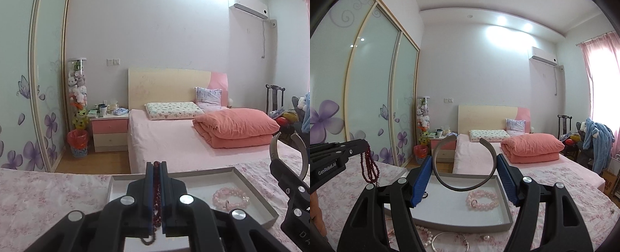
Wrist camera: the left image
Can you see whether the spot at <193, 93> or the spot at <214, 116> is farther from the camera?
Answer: spot at <193, 93>
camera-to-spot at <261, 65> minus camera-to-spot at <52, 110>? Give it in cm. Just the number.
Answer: 83
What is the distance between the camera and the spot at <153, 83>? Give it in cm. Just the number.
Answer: 217
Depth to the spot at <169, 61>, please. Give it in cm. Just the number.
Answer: 219
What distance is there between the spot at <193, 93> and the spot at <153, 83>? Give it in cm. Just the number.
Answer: 59
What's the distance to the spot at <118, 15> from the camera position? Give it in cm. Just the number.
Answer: 186
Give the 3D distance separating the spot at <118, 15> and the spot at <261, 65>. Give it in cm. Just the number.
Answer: 250
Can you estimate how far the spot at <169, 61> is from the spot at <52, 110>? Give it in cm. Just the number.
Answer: 162
